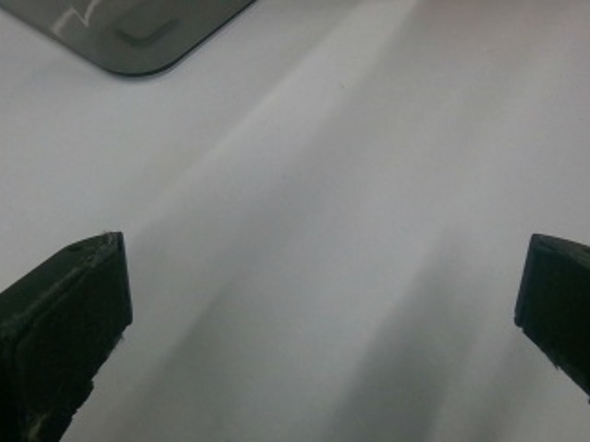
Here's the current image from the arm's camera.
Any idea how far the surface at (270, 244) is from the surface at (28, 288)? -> 77 mm
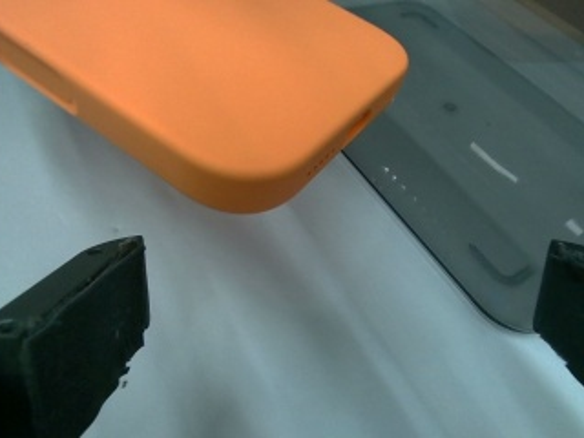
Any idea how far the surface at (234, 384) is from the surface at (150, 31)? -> 98 mm
